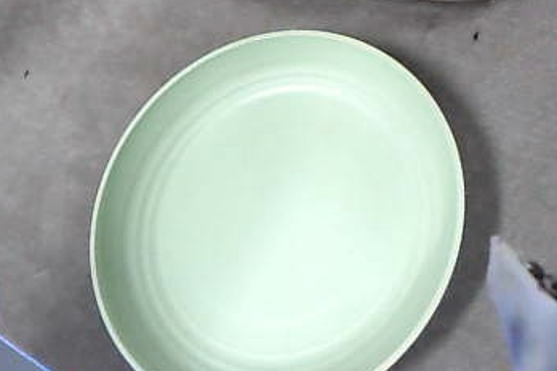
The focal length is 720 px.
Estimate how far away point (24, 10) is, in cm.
53.4
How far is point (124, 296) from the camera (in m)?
0.384
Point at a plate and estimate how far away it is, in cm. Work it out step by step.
Position in the image: (279, 221)
Edges: (134, 369), (420, 83)
Apparent span = sqrt((420 - 134)**2 + (369 - 83)**2) = 404 px
Real span ~ 19.8 cm
Distance = focal length * real span / apparent span = 720 * 19.8 / 404 = 35.3 cm
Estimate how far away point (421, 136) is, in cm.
35.7
